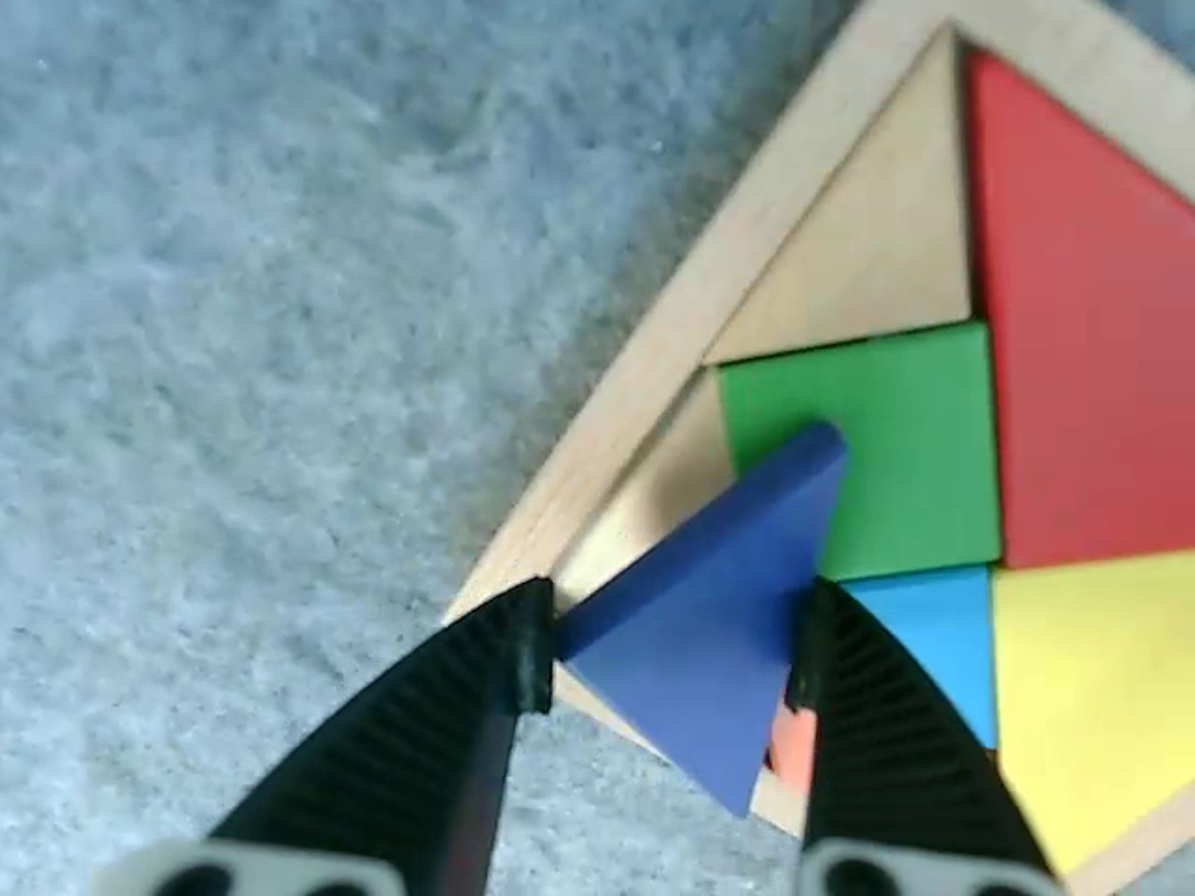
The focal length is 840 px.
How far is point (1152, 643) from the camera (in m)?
0.13
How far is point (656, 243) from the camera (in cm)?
12.0
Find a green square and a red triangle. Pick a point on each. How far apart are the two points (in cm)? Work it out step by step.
Green square: at (878, 439), depth ≈ 11.8 cm
Red triangle: at (1083, 318), depth ≈ 10.9 cm
Gap in the image plane ≈ 2.8 cm
Depth gap = 11.8 - 10.9 = 0.9 cm
Straight-line distance = √(gap in the image plane² + depth gap²) = √(2.8² + 0.9²) = 2.9 cm
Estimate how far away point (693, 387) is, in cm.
12.3
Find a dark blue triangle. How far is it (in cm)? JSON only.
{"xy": [719, 618], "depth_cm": 11.3}
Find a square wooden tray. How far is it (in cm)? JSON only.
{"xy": [747, 232], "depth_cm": 11.0}
